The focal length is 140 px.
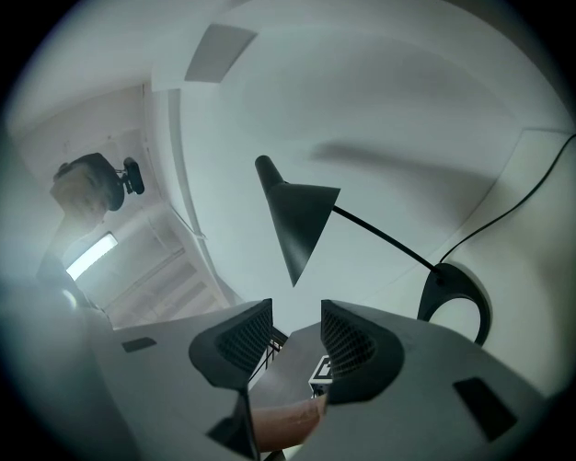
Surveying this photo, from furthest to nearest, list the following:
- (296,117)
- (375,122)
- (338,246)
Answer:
(338,246), (296,117), (375,122)

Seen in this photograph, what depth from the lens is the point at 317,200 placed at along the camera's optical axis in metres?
0.16

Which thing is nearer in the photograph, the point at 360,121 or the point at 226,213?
the point at 360,121

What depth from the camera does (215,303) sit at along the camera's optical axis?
319.9 cm

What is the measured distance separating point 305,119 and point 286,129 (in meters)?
0.06

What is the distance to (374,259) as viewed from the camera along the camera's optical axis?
0.36 meters

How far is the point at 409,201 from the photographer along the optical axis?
0.24m

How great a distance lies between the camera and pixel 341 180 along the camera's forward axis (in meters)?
0.31

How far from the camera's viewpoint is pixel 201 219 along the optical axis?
1044 mm

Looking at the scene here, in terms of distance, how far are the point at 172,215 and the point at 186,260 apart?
1464mm

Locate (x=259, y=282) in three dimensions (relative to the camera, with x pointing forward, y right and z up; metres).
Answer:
(0.992, -0.217, -0.383)

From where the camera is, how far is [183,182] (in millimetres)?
840

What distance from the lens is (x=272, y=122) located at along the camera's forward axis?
32.6 cm

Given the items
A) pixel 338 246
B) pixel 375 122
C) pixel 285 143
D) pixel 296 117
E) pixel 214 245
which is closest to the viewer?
pixel 375 122

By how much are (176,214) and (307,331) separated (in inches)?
67.79

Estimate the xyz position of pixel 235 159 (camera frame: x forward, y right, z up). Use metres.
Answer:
(0.481, -0.203, 0.269)

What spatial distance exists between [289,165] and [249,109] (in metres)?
0.22

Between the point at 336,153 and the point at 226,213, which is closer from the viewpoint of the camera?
the point at 336,153

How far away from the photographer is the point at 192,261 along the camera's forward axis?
8.598ft

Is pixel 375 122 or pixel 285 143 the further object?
pixel 285 143

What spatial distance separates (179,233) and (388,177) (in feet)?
7.92

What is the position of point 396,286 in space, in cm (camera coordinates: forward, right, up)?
(36.1, 34.8, -18.3)

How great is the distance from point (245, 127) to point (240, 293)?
177.5cm
